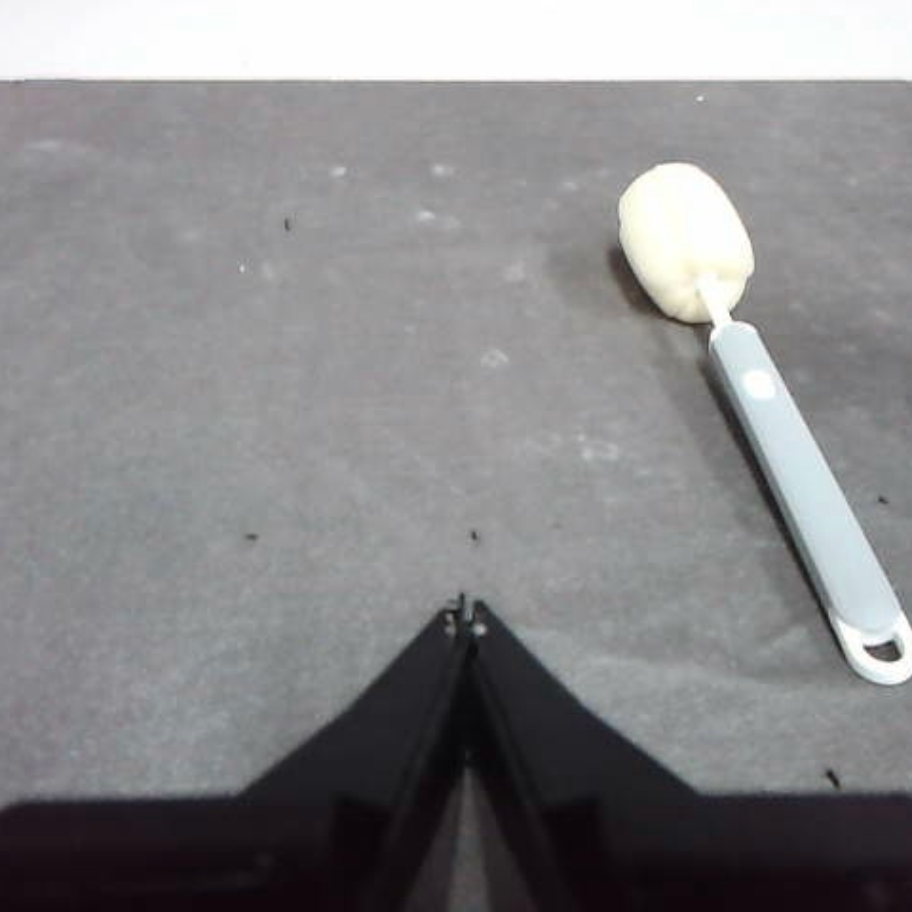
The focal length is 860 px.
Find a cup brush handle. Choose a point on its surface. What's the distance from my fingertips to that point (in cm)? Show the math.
Where the fingertips would meet: pixel (464, 631), depth ≈ 13.3 cm
Cup brush handle: pixel (857, 597), depth ≈ 25.2 cm
Forward = object depth - fingertip depth = 25.2 - 13.3 = 11.9 cm
Right of the fingertips ≈ 11.4 cm
Down from the fingertips ≈ 1.4 cm
Straight-line distance = sqrt(forward^2 + right^2 + down^2) = sqrt(11.9^2 + 11.4^2 + 1.4^2) = 16.5 cm
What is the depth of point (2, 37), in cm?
64.0
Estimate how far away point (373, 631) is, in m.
0.25
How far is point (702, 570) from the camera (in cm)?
27.4
